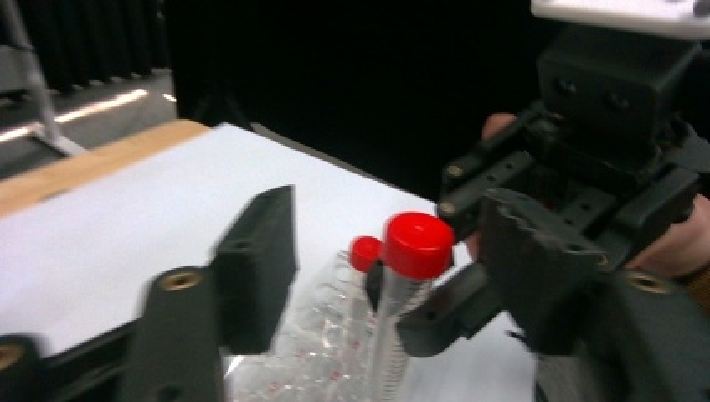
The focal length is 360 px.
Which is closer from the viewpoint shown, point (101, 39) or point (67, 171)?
point (67, 171)

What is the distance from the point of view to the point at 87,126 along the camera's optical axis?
169.6 centimetres

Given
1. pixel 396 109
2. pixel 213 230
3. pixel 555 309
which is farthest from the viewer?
pixel 396 109

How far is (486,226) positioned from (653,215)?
0.078 meters

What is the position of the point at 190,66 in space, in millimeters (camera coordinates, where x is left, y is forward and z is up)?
(625, 1370, 513)

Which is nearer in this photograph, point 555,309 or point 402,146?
point 555,309

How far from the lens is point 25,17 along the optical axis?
1.659 metres

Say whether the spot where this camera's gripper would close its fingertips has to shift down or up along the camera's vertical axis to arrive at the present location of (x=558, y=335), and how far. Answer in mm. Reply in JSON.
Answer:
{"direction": "down", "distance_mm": 20}

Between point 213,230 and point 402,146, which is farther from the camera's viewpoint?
point 402,146

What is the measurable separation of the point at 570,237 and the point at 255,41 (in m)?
1.369

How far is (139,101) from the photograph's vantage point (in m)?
1.993

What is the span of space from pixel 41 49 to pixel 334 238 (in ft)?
7.088

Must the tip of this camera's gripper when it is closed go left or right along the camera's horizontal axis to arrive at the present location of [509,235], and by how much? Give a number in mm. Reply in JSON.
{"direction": "right", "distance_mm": 27}

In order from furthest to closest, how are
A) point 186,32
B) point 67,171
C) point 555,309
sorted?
point 186,32, point 67,171, point 555,309

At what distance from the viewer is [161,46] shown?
2.281 meters

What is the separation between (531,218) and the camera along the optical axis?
0.082 metres

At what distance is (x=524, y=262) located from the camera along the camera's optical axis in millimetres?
79

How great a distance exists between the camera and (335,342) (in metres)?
0.220

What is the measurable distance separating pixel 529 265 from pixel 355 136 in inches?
43.39

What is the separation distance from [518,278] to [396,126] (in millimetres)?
993

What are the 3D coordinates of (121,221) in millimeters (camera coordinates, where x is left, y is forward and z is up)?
(241, 373, -21)

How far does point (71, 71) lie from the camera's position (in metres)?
1.909

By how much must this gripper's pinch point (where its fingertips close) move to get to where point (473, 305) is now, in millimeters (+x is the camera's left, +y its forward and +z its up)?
(-31, 11, -28)

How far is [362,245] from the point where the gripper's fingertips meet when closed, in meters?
0.098

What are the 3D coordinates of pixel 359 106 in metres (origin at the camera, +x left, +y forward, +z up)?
(-0.013, 1.095, 0.286)

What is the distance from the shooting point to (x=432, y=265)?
108mm
